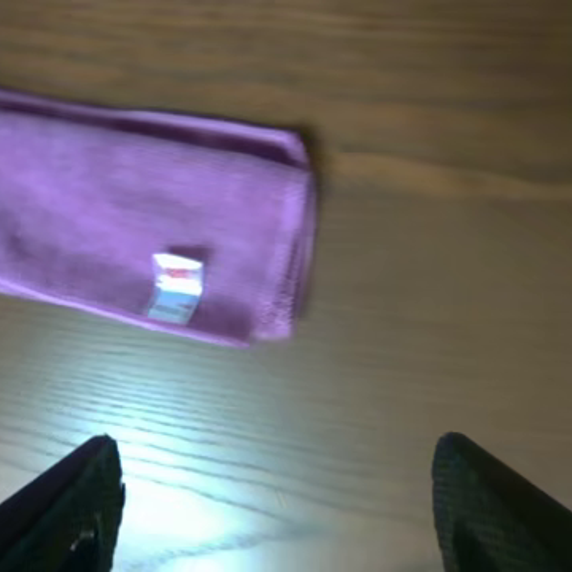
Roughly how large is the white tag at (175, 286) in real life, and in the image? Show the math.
Physical size ≈ 3.6 cm
Opposite edges: (171, 322), (180, 255)
Size in the image = √((180 - 171)² + (322 - 255)²) = 68 px
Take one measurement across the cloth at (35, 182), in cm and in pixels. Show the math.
Physical size ≈ 11.0 cm
Opposite edges: (18, 295), (49, 100)
Size in the image = √((49 - 18)² + (295 - 100)²) = 197 px
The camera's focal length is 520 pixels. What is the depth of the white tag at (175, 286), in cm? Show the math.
Distance = focal length · physical size / size in the image = 520 · 3.6 / 68 = 27.5 cm
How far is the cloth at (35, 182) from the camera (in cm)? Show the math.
Distance = focal length · physical size / size in the image = 520 · 11.0 / 197 = 29.0 cm
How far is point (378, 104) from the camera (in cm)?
26.1
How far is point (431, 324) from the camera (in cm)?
26.4
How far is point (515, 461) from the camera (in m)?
0.262
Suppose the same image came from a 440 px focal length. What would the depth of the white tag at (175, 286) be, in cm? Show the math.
Distance = focal length · physical size / size in the image = 440 · 3.6 / 68 = 23.3 cm
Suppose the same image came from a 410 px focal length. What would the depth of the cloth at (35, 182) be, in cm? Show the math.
Distance = focal length · physical size / size in the image = 410 · 11.0 / 197 = 22.9 cm
